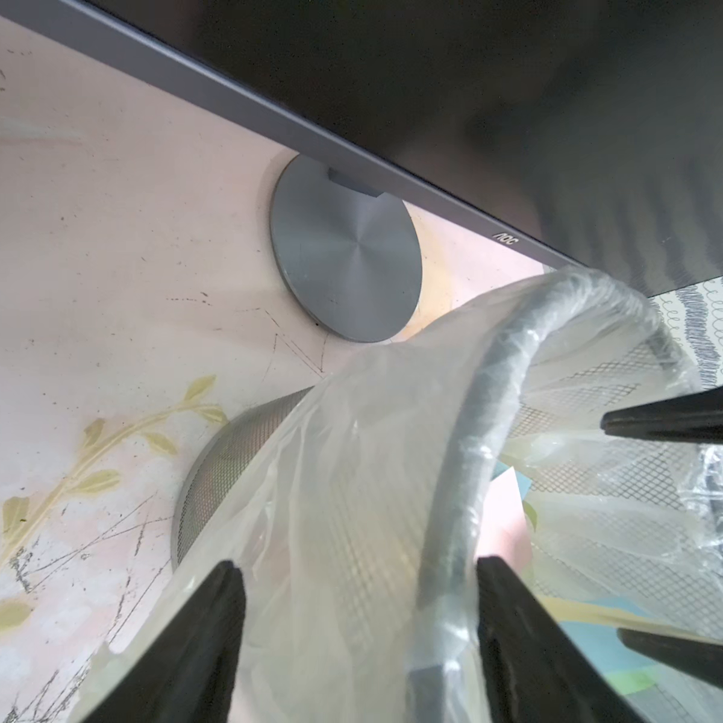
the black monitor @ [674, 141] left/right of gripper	right
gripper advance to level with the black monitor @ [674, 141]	6.6in
